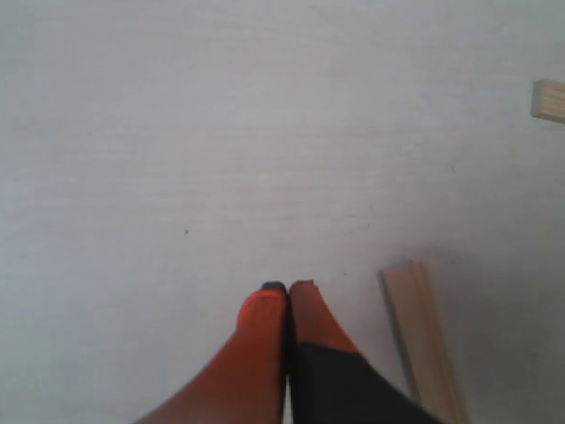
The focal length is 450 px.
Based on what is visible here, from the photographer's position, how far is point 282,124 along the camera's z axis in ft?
0.69

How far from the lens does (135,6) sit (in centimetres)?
19.8

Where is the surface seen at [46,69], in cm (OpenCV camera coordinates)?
(-9.8, -5.9, 18.9)

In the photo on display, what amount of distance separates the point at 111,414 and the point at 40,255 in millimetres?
70

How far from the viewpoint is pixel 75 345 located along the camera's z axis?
7.36 inches

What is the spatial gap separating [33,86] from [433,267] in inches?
7.66

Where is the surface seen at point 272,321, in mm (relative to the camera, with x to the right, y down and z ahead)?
(-2, 22, 94)

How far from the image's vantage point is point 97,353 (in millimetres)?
189

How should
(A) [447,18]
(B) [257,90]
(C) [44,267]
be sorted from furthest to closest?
1. (A) [447,18]
2. (B) [257,90]
3. (C) [44,267]

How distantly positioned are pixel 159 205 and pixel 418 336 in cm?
13.1

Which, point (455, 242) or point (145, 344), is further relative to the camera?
point (455, 242)

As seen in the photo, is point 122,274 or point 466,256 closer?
point 122,274

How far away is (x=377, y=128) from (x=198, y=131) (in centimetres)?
8.5

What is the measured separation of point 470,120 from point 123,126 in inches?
6.56

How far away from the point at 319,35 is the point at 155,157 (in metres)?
0.10

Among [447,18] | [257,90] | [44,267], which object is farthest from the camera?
[447,18]

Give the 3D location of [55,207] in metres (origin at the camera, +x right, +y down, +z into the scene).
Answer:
(-0.093, -0.002, 0.188)

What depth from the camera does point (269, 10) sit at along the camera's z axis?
0.21 meters

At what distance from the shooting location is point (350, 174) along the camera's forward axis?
8.45 inches

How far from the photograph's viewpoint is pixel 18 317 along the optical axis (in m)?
0.18

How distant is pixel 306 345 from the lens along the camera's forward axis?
86mm

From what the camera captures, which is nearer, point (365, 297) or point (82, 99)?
point (82, 99)

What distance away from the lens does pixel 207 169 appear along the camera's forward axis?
20.1 centimetres
